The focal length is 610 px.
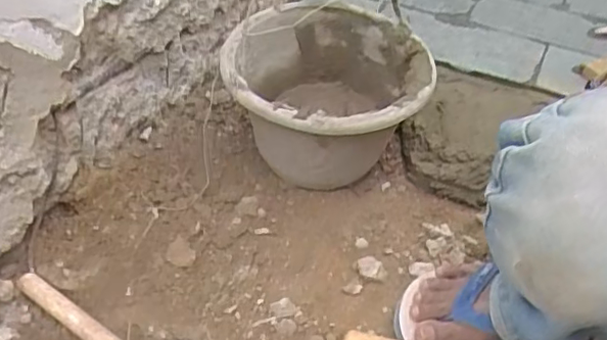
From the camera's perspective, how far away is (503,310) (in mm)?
585

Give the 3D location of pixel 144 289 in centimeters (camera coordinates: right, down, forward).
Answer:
(-17.8, 13.4, 68.9)

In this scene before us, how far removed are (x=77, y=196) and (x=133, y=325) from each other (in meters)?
0.198

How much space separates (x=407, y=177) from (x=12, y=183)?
491mm

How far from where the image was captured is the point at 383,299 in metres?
0.684

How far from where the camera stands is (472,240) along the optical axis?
760 millimetres

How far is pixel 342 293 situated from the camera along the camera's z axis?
692 mm

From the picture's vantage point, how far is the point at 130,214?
30.29 inches

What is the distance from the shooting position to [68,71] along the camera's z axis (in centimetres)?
73.1

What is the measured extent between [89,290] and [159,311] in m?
0.092

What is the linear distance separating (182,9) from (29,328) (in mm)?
493

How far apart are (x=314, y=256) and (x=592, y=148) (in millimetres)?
477

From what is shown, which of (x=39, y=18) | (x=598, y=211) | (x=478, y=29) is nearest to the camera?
(x=598, y=211)

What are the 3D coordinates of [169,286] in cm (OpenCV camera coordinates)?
(-15.1, 13.2, 69.1)

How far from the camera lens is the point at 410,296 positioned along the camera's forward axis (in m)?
0.643

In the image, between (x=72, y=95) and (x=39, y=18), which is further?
(x=72, y=95)

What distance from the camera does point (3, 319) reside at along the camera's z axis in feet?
2.341

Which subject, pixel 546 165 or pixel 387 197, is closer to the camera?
pixel 546 165

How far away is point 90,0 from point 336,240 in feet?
1.376

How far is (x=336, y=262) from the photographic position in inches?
28.76

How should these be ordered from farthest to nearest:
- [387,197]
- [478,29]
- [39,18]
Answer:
[478,29] → [387,197] → [39,18]

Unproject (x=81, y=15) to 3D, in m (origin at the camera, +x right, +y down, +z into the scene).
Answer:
(-0.262, -0.182, 0.731)

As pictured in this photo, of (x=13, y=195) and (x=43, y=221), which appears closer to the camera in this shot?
(x=13, y=195)
